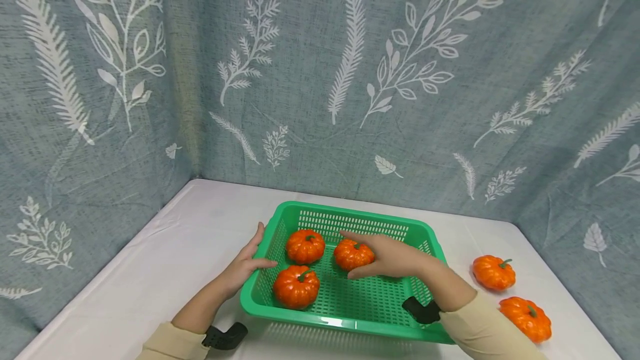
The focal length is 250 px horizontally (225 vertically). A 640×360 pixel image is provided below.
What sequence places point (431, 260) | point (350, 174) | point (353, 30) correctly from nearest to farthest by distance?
point (431, 260), point (353, 30), point (350, 174)

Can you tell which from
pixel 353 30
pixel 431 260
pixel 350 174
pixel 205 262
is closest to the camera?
pixel 431 260

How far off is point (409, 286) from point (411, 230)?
131 millimetres

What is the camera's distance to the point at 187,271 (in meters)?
0.497

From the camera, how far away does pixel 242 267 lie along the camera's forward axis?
0.385 metres

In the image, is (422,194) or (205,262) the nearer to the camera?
(205,262)

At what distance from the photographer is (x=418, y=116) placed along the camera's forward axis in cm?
58.5

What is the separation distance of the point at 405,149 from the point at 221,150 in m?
0.484

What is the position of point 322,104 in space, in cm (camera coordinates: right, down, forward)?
(-1.9, -19.0, 56.6)

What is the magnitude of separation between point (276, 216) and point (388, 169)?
341 millimetres

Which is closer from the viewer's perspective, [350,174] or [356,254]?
[356,254]

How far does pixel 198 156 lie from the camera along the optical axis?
69.2cm

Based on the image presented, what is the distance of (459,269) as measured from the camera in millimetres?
592

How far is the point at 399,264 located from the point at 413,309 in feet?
0.273

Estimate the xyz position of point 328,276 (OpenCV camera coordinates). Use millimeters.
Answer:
(-5, 226, 515)

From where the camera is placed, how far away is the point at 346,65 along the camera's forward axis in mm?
510

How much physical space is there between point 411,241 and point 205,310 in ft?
1.409

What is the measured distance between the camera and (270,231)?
1.558ft

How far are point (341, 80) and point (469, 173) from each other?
444 millimetres

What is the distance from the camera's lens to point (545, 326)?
0.448 m

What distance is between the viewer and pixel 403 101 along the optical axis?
0.566m

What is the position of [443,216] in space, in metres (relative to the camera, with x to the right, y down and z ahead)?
(0.378, 0.141, 0.829)
